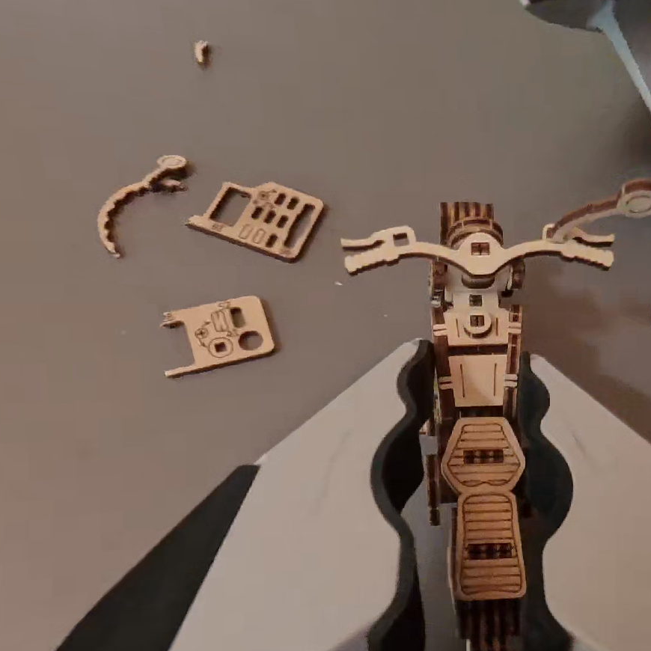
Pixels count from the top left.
Operator: Range to pixel (198,447)?
Robot: ~18.7 cm
Operator: For this image, is pixel (56,462) less than 40 cm away from the camera? Reply YES or NO.
Robot: YES
Operator: distance from pixel (56,462) to pixel (113,615)?
Robot: ~11.9 cm
Operator: need distance pixel (314,420) to pixel (10,500)
Robot: ~11.0 cm
Operator: Under 9 cm from the camera, pixel (314,420)? Reply YES or NO.
Robot: NO
Operator: Given 50 cm, is pixel (187,102) nearer the camera than that? Reply YES or NO.
Robot: YES
Operator: Estimate depth: pixel (10,500).
Robot: ~18.1 cm
Operator: is pixel (113,615) more distant from the lens than pixel (472,625)
Reply YES or NO.
Robot: NO
